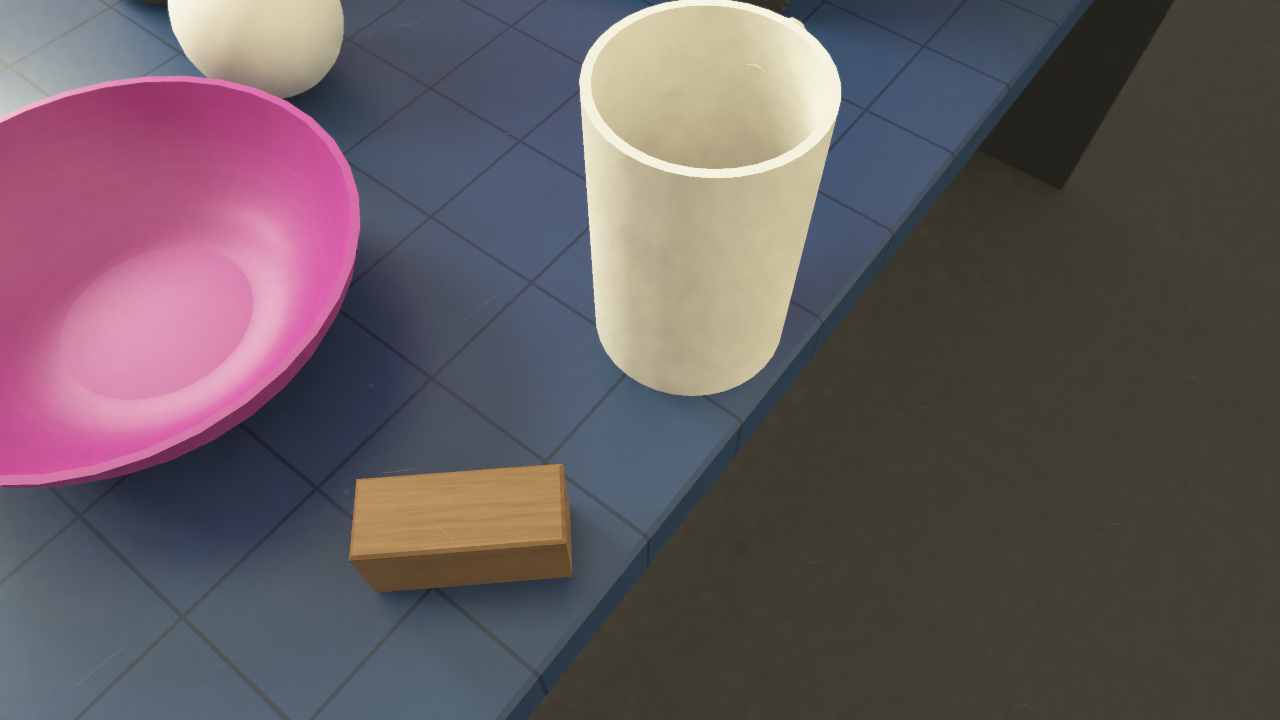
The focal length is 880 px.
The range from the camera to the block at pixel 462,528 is 250 millimetres.
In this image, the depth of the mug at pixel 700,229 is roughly 233 millimetres.
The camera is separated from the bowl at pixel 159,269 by 333 millimetres.
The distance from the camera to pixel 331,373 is 313 millimetres.
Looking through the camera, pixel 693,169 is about 218 millimetres away.
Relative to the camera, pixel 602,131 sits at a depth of 225 millimetres.
